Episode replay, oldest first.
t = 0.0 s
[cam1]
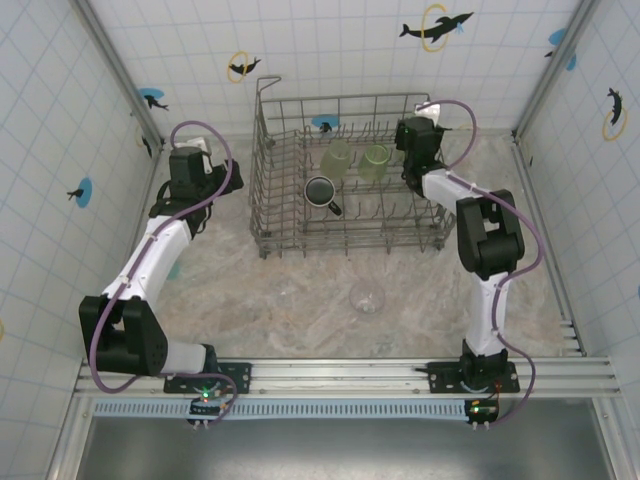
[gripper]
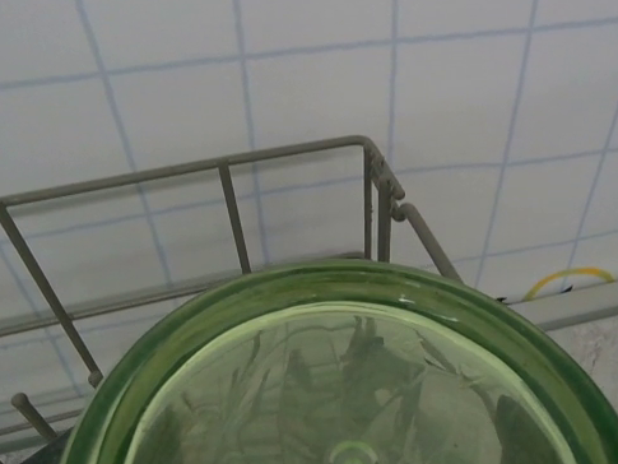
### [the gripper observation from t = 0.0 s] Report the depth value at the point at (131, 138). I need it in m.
approximately 0.242 metres

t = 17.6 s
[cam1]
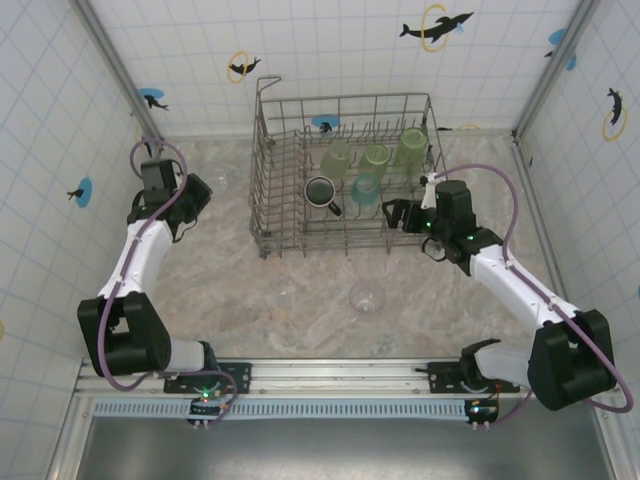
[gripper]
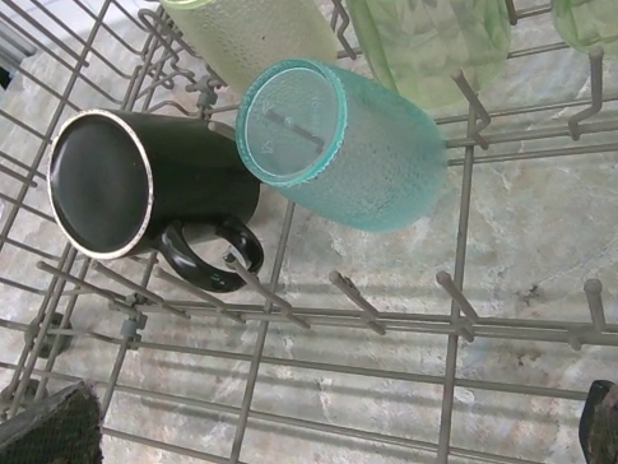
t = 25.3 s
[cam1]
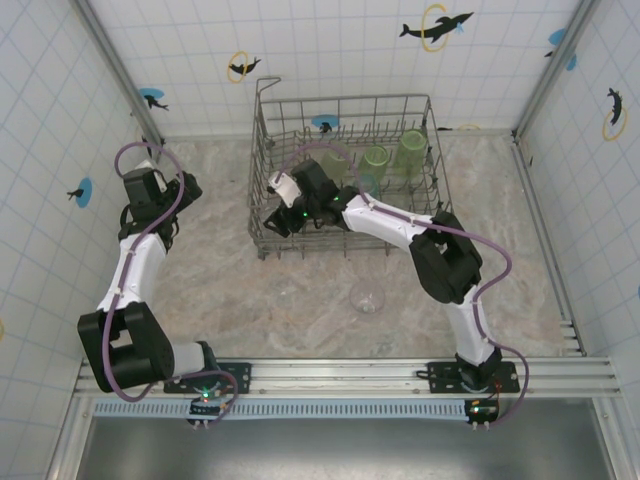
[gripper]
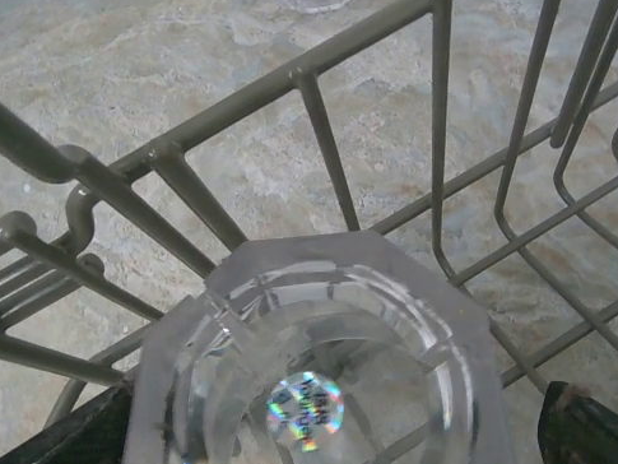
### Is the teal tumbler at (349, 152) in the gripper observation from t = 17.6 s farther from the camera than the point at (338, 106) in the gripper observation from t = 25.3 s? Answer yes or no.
no

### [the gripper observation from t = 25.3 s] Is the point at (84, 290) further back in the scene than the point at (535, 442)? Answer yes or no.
yes

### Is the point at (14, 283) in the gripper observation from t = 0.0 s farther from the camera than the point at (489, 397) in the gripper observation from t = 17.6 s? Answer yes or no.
yes

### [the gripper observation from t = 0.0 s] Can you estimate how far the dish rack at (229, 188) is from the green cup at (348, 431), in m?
approximately 0.161 metres

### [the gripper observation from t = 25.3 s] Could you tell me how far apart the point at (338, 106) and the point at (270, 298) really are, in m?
approximately 0.210 metres

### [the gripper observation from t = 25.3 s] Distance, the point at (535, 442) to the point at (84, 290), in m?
approximately 0.227 metres

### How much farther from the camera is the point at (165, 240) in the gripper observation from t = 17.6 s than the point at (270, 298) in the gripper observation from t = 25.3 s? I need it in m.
0.170 metres

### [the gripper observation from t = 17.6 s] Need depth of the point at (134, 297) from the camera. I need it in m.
approximately 0.346 metres

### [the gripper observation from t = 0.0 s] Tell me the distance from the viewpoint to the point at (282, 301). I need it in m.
approximately 0.097 metres

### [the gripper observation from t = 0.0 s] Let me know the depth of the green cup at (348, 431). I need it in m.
approximately 0.086 metres

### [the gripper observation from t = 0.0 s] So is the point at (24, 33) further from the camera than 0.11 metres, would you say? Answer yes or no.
yes

